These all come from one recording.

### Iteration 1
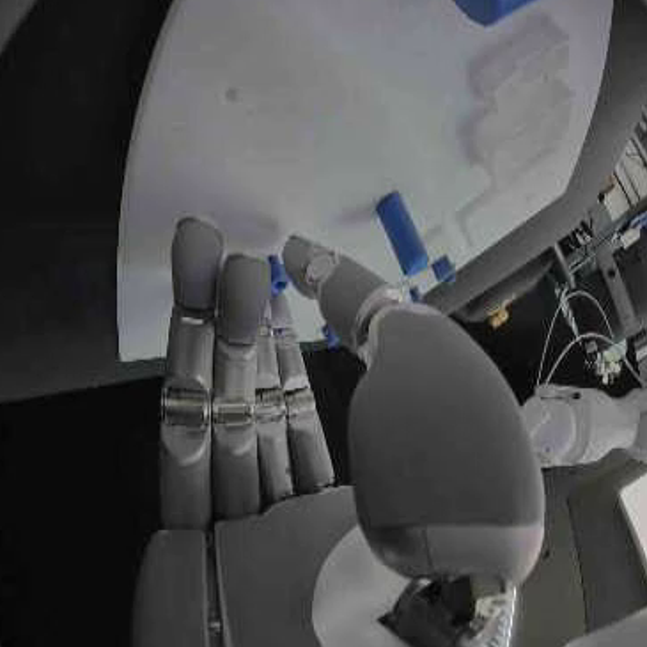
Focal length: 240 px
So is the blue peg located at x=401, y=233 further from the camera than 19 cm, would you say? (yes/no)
No


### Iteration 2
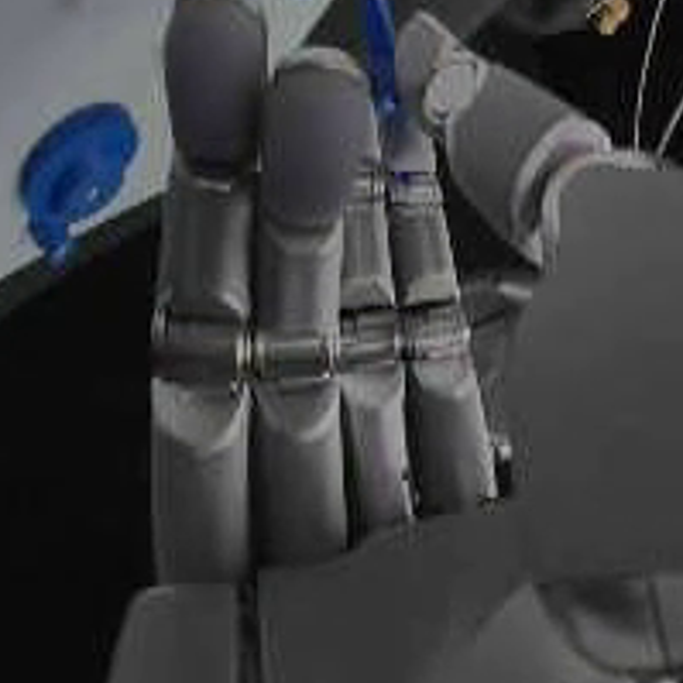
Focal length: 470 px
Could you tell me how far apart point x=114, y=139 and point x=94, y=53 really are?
4.2 cm

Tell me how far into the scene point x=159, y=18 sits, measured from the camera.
17.8 cm


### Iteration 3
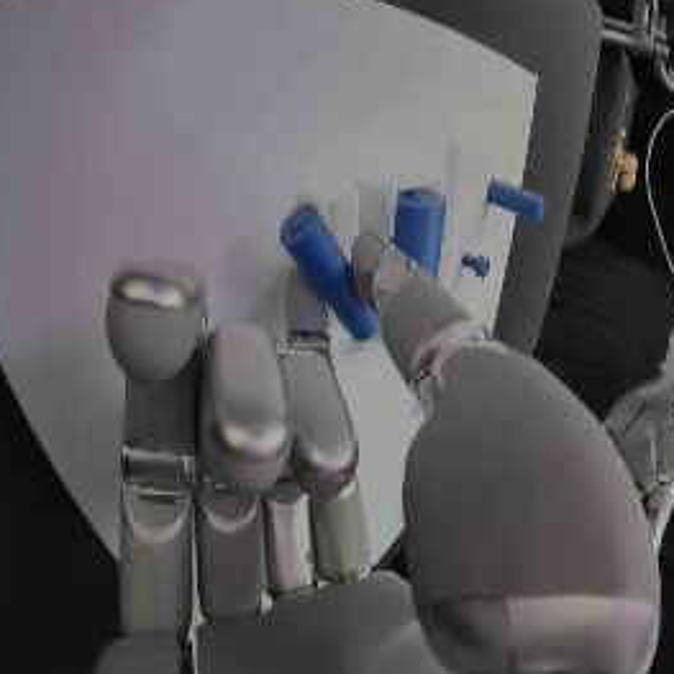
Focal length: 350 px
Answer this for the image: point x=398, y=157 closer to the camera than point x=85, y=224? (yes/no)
No

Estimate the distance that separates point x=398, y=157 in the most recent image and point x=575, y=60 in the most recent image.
41.2 cm

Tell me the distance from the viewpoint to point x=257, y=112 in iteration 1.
7.8 cm

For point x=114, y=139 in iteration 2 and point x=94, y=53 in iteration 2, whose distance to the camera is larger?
Point x=114, y=139 in iteration 2

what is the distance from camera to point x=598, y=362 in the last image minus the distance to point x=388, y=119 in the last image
101.3 cm

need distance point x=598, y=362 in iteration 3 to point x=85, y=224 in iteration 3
159.4 cm

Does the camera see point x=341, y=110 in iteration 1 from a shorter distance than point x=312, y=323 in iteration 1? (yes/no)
Yes

